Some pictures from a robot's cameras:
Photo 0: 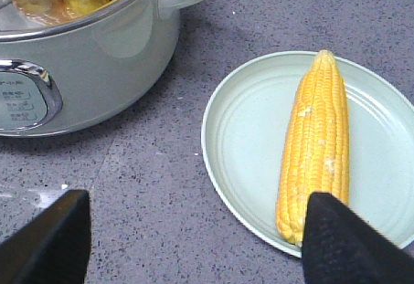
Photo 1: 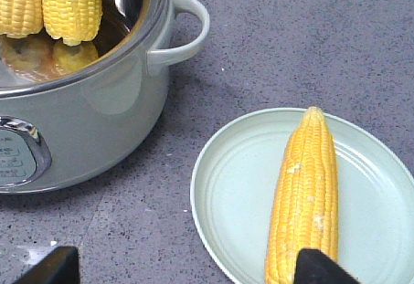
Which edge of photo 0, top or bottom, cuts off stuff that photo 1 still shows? top
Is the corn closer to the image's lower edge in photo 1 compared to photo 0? yes
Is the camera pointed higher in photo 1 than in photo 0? yes
